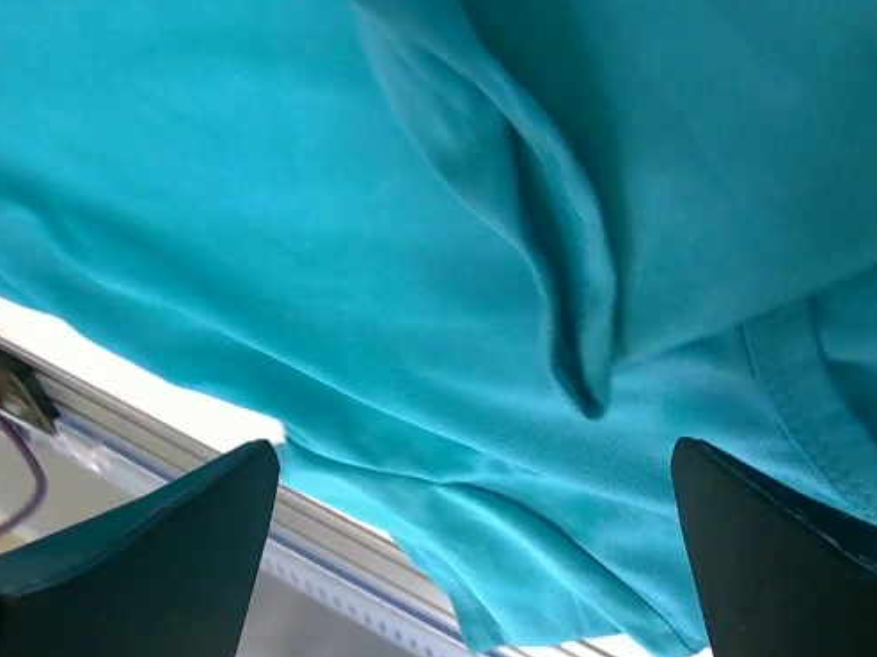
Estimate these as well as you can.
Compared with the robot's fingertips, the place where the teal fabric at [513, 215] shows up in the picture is higher.
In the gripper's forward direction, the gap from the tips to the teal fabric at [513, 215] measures 0.041 m.
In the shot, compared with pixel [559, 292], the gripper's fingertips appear lower.
